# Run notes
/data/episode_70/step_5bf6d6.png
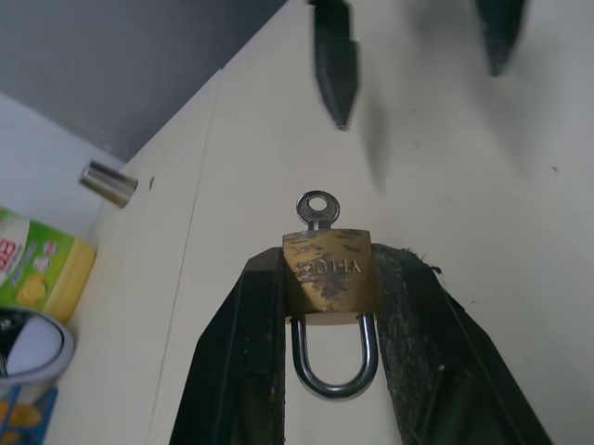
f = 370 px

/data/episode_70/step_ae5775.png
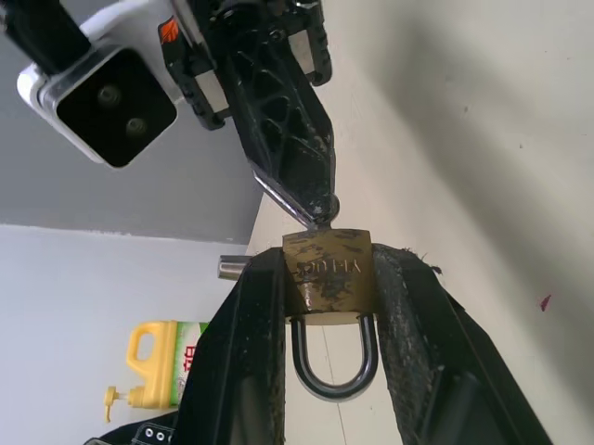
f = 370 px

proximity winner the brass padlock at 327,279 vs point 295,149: The brass padlock at 327,279
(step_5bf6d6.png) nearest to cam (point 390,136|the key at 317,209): The key at 317,209
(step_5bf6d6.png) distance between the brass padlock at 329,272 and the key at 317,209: 2.5 centimeters
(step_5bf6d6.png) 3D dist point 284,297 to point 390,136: 16.2 centimeters
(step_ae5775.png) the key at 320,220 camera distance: 11.0 centimeters
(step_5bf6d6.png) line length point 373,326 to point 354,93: 11.0 centimeters
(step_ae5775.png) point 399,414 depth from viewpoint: 7.2 centimeters
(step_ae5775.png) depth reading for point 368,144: 29.4 centimeters
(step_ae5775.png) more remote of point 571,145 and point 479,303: Point 479,303
